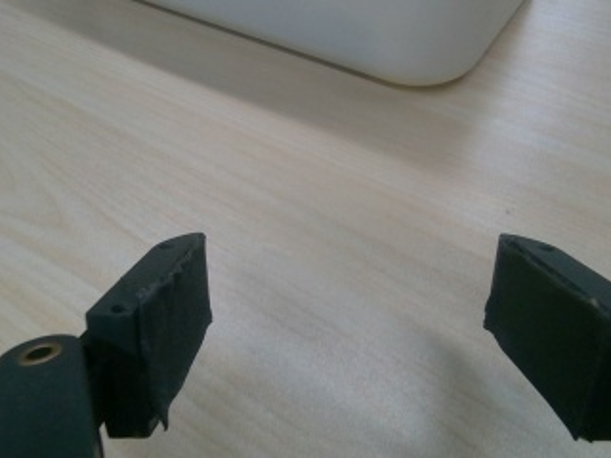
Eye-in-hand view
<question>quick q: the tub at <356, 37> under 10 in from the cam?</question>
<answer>Yes</answer>
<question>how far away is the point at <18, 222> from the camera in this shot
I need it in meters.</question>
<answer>It's roughly 0.149 m from the lens.</answer>
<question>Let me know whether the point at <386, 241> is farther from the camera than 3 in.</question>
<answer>Yes</answer>
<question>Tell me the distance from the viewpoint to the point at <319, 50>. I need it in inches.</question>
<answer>Depth: 7.8 in.</answer>
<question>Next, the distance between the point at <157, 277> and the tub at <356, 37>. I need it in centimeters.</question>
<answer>About 14.9 cm, straight-line.</answer>
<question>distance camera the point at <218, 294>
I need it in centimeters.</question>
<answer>It's about 13.1 cm away.</answer>
